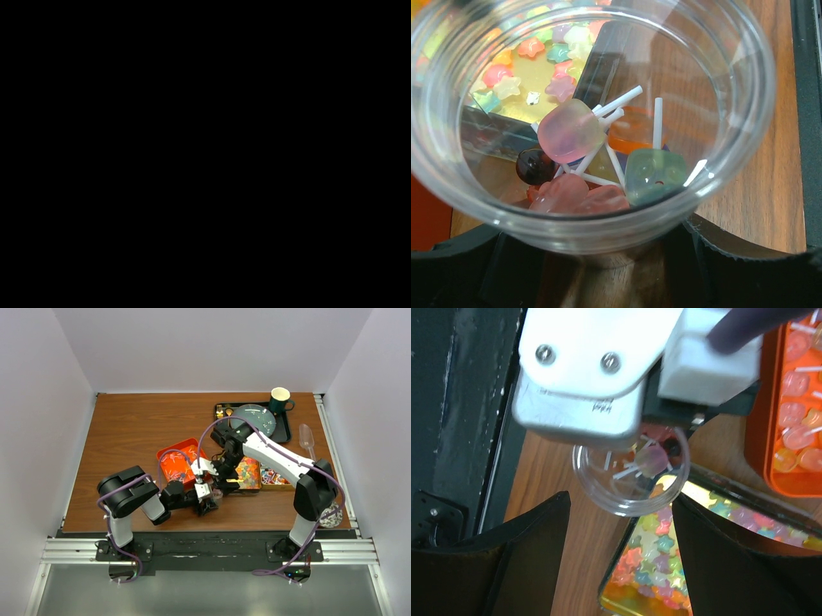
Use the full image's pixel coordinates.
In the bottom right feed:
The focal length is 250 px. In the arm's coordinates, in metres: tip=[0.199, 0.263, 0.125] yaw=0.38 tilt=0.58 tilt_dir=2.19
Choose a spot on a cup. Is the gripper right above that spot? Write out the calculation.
Cup: at (629, 476)
Going straight down, the gripper lands at: (619, 496)
Gap right in the image ≈ 0.001 m
Gap up in the image ≈ 0.000 m
Image right, in the arm's axes = (cos(yaw), sin(yaw)) = (cos(0.38), sin(0.38)) = (0.929, 0.371)
Image up, in the arm's axes = (-sin(yaw), cos(yaw)) = (-0.371, 0.929)
Move = gap right * image right + gap up * image up = 0.001 * (0.929, 0.371) + 0.000 * (-0.371, 0.929) = (0.001, 0.000) m
Target = tip + move = (0.199, 0.263) + (0.001, 0.000) = (0.200, 0.263) m
Distance to move = sqrt(0.001^2 + 0.000^2) = 0.001 m
Lined up (within 0.02 m)? 0.001 < 0.02, so yes
